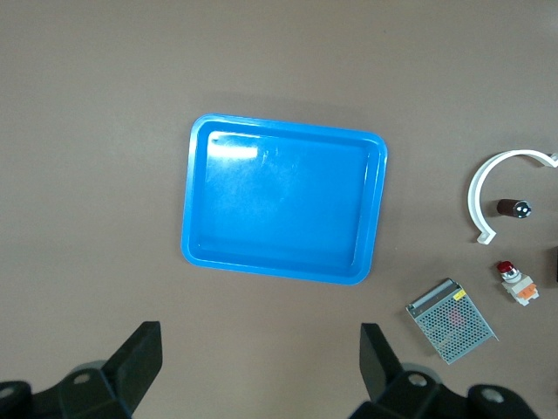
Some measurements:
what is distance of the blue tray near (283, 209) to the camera 0.609 m.
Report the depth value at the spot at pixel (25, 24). 0.579 m.
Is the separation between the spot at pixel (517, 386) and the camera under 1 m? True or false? True.
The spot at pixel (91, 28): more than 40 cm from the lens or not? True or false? True.
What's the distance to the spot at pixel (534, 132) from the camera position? 0.586 m.
